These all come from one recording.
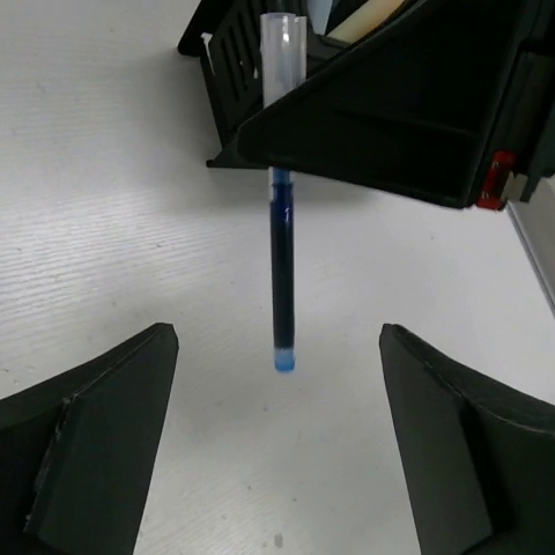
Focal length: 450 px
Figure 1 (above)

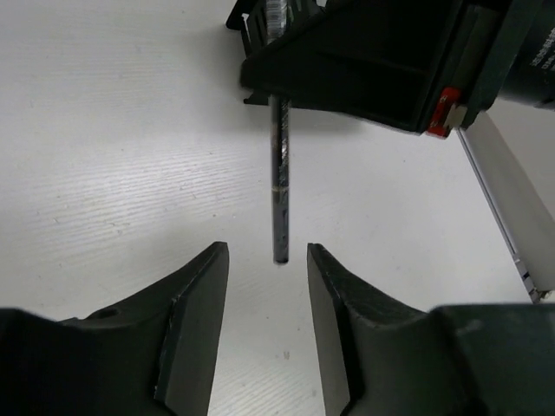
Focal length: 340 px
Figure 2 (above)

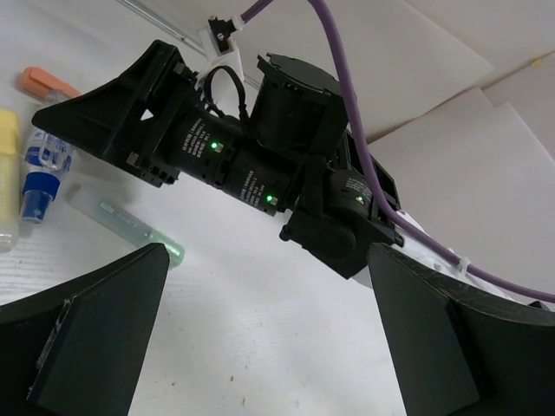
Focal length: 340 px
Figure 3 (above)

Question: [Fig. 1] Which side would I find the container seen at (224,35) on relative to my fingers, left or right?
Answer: Left for the container seen at (224,35).

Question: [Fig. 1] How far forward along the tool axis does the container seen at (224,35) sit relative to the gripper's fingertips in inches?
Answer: 9.9 inches forward.

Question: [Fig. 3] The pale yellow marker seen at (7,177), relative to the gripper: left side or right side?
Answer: I'm going with left.

